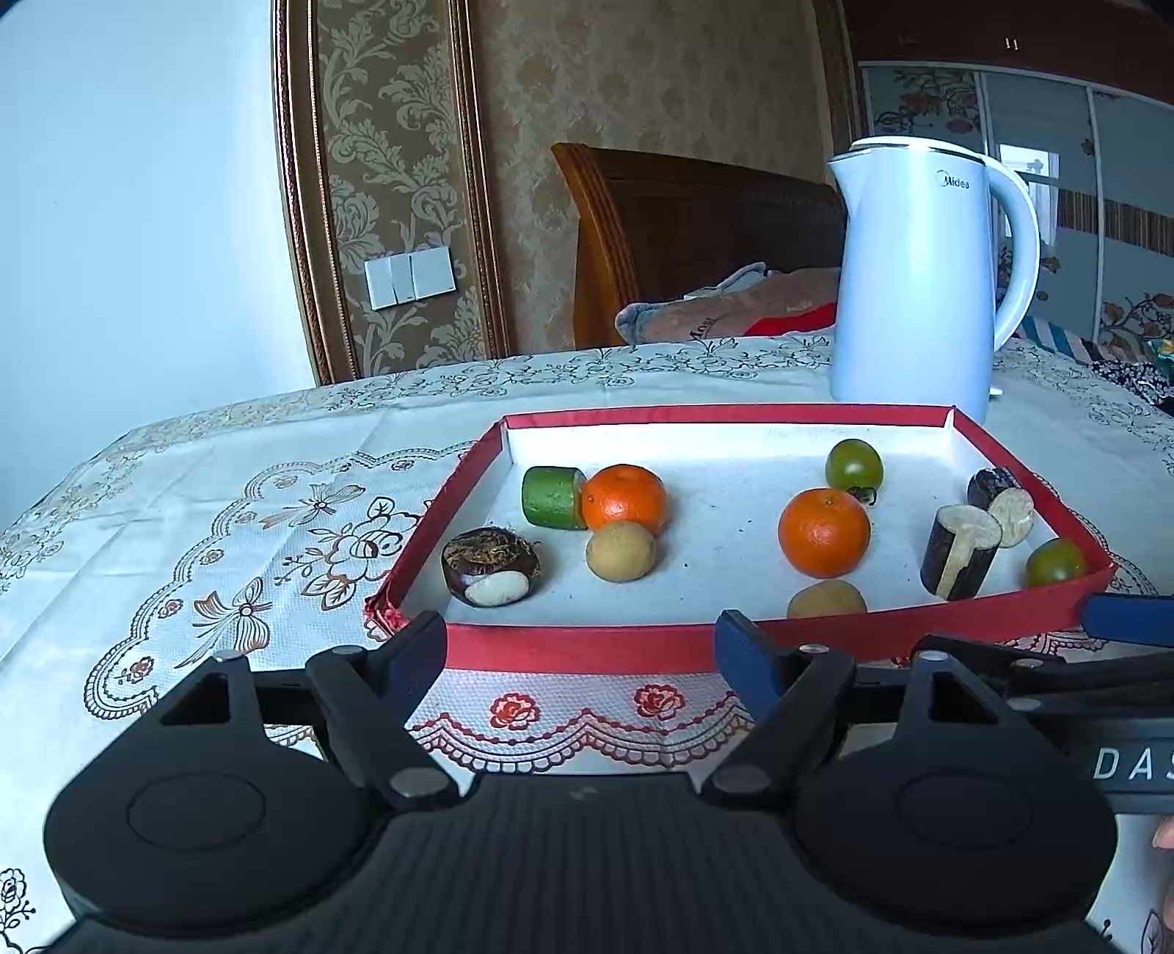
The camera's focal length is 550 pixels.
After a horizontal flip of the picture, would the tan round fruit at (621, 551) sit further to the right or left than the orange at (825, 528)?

right

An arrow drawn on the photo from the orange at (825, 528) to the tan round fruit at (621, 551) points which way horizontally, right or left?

left

